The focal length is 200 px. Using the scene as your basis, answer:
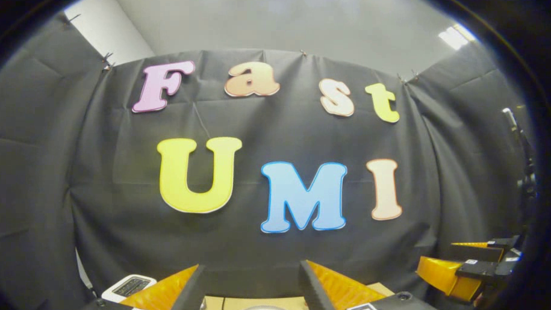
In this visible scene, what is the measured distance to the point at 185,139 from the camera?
2.450ft

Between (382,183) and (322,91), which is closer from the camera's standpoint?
(382,183)

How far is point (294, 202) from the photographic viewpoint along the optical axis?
75.3cm

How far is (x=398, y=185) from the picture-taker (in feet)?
2.749

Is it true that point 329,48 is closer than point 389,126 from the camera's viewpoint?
No

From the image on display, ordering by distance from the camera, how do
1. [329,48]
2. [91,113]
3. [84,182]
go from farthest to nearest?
[329,48]
[91,113]
[84,182]

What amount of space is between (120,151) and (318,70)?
1145 millimetres

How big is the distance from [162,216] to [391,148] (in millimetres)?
1170

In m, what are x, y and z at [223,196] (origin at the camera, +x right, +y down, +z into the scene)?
(-0.201, 0.182, 0.711)

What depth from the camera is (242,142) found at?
31.32 inches

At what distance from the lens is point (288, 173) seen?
779 millimetres

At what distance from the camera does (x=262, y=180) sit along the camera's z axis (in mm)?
765

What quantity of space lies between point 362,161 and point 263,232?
583 mm

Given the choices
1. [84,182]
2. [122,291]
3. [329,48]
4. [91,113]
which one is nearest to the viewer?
[122,291]

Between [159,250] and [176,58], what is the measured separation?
1194mm

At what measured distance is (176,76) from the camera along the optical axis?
86.7 centimetres

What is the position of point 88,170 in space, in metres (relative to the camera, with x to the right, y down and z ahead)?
(-0.887, 0.038, 0.592)

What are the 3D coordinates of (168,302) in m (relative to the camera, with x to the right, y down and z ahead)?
(-0.056, 0.091, 0.062)

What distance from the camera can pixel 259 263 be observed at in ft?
2.185

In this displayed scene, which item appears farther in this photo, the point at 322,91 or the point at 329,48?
the point at 329,48

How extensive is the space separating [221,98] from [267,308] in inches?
41.62

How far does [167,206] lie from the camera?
0.657m

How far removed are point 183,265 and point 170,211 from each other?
10.78 inches
